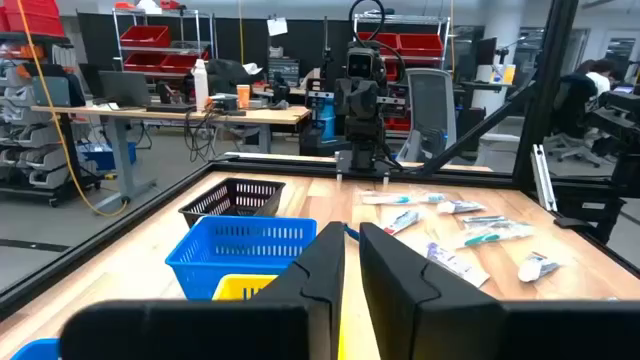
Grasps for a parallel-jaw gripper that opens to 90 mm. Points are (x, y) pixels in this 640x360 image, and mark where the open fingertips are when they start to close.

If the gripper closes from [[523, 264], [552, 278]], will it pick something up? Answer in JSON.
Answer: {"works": true}

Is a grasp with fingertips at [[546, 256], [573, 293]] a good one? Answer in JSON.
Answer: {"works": false, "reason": "slips"}

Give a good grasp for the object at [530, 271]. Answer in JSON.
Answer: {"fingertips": [[520, 263], [556, 280]]}

